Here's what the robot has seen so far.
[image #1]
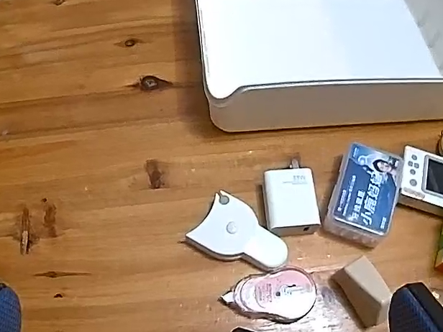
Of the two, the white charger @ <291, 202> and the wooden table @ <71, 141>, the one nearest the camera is the white charger.
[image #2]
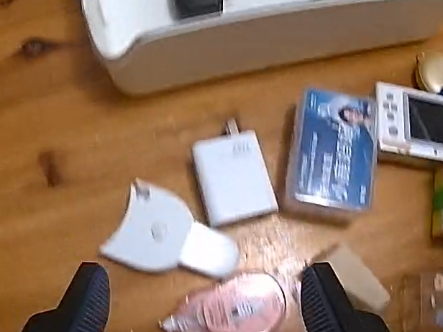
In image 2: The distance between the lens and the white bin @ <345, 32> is 0.303 meters.
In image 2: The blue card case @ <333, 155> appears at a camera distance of 0.279 meters.
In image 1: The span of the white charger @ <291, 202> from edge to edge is 0.049 meters.
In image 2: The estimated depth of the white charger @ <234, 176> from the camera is 0.281 meters.
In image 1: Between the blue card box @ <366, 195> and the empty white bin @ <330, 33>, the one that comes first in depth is the blue card box.
